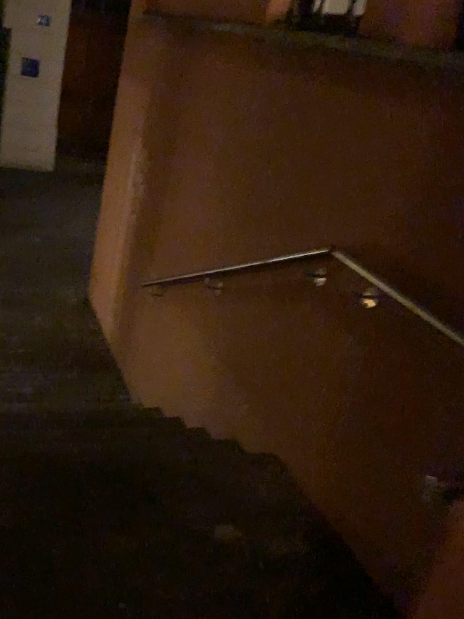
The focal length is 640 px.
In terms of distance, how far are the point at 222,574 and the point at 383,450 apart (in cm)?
60

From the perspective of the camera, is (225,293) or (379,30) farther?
(225,293)

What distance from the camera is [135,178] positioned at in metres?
4.67

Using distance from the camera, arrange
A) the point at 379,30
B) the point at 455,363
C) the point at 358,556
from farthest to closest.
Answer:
the point at 379,30 > the point at 358,556 > the point at 455,363

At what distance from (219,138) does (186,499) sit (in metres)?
1.89

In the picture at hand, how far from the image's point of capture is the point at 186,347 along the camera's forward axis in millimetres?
3516

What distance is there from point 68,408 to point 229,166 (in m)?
1.59

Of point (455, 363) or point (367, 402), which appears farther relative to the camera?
point (367, 402)

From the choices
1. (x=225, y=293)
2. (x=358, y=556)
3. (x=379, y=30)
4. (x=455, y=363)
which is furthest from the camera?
(x=225, y=293)

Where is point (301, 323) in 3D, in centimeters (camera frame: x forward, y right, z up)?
(245, 26, -5)

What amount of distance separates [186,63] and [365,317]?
240 cm

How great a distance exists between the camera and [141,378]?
13.7 ft

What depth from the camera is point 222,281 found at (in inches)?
123

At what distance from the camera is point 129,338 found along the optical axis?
4492 millimetres

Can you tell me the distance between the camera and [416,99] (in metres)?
1.95

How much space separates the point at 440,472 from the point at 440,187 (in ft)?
2.54

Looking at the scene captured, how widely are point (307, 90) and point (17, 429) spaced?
1.95m

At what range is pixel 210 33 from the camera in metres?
3.46

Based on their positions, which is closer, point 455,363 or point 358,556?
point 455,363

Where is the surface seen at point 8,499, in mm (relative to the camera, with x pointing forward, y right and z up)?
(1997, -702, -594)

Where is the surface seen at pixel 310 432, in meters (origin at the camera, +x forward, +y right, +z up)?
(2.32, 0.28, -0.45)

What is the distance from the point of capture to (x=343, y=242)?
7.37 feet

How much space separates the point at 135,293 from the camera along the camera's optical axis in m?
4.40
